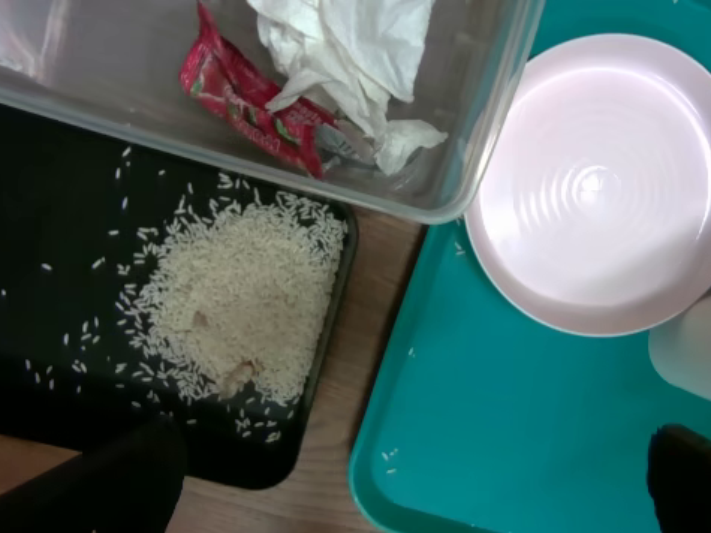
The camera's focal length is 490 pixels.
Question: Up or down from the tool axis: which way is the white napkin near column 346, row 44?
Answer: up

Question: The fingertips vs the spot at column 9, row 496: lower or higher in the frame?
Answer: higher

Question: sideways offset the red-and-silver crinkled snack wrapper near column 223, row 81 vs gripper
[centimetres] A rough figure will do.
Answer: left: 10 cm

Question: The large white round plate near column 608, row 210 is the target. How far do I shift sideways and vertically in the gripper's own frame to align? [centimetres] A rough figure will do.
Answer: right: 12 cm, down: 3 cm

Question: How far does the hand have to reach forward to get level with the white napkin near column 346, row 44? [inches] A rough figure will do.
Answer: 8 in

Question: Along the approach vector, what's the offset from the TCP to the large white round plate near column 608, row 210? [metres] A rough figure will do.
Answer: 0.24 m

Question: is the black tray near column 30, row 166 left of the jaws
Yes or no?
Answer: yes

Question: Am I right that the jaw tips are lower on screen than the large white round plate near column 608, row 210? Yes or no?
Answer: yes

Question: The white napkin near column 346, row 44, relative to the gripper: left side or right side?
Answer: left

